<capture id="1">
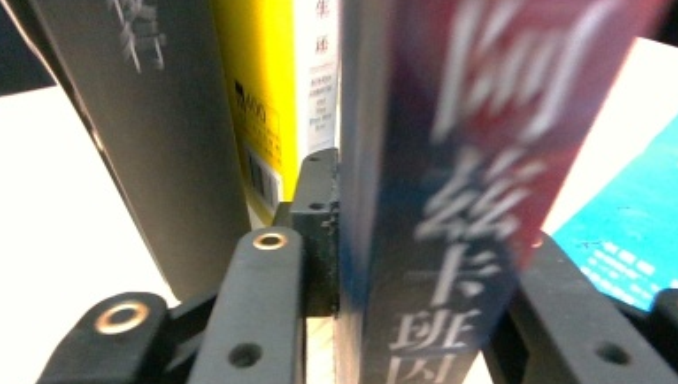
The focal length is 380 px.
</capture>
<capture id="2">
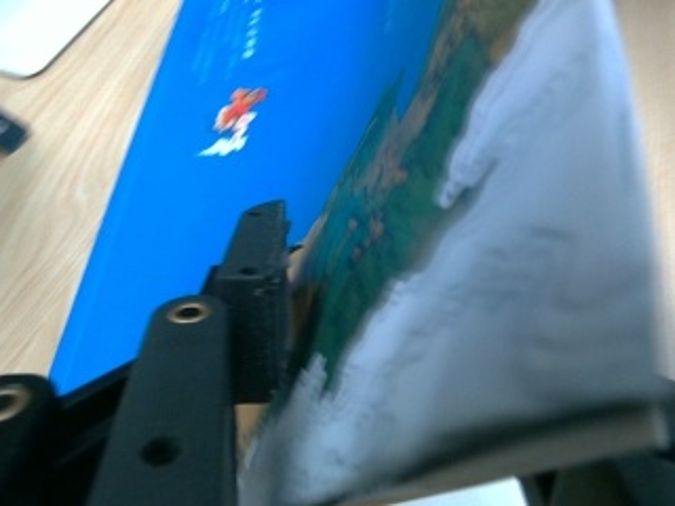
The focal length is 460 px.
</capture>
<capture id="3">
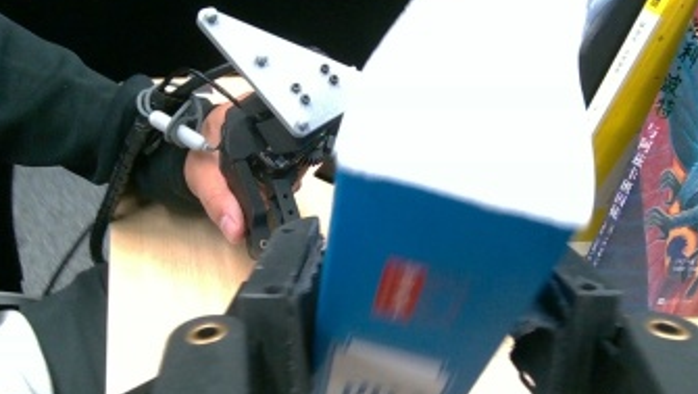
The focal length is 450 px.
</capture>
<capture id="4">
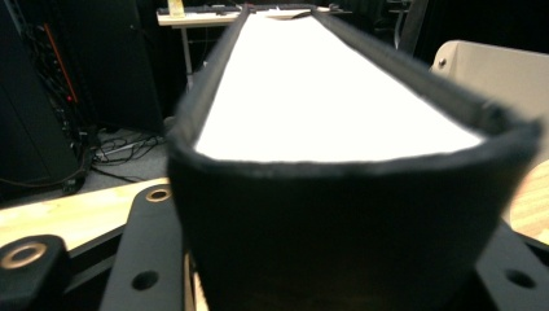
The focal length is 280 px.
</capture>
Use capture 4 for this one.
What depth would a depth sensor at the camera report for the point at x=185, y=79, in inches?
68.4

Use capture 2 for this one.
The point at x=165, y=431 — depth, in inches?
2.0

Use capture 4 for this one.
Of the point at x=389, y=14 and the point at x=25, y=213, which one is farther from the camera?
point at x=389, y=14

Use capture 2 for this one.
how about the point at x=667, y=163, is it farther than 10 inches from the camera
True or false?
false

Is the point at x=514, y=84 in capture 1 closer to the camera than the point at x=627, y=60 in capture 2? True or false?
true

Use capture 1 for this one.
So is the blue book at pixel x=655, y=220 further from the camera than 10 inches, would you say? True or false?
false

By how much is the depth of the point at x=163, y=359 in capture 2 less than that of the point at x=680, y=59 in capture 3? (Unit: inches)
7.9

